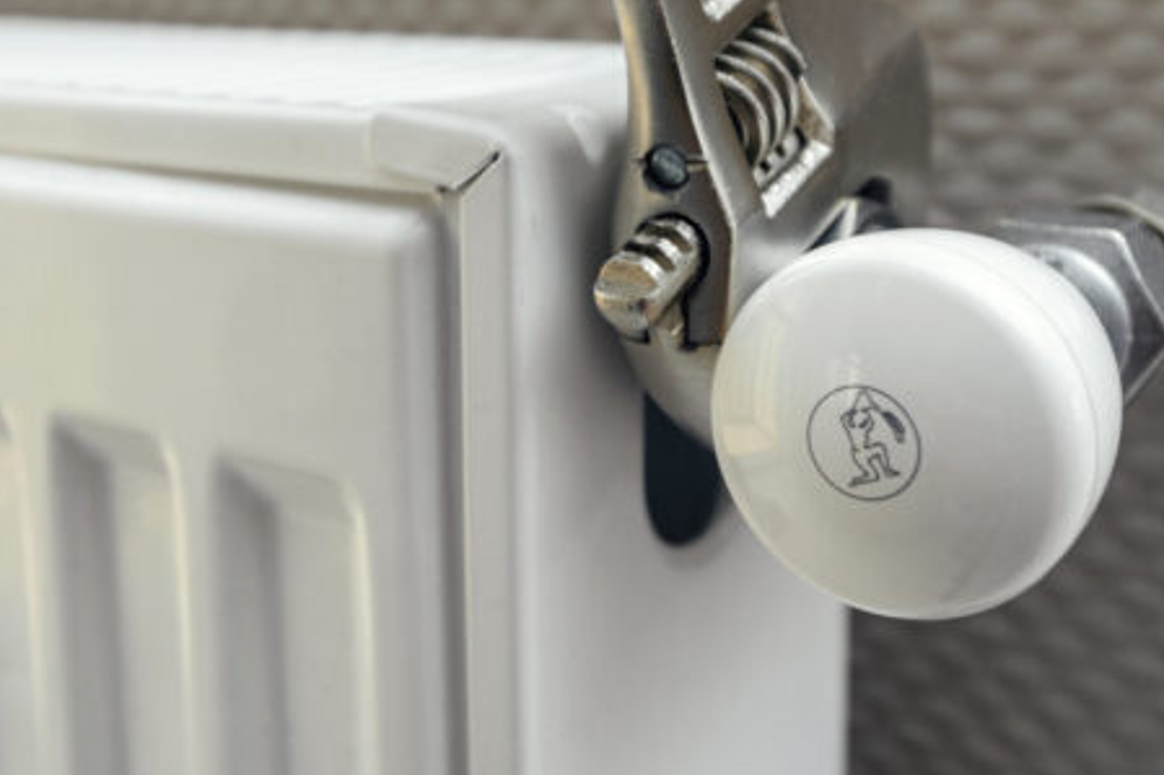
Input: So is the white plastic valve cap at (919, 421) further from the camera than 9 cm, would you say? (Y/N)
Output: Y
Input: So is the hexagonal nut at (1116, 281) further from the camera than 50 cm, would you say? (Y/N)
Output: N
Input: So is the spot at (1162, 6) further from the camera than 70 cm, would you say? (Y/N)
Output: N
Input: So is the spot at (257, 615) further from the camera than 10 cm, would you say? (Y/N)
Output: Y
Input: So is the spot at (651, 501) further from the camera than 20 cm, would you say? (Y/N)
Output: Y
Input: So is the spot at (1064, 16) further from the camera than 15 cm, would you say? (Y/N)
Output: Y
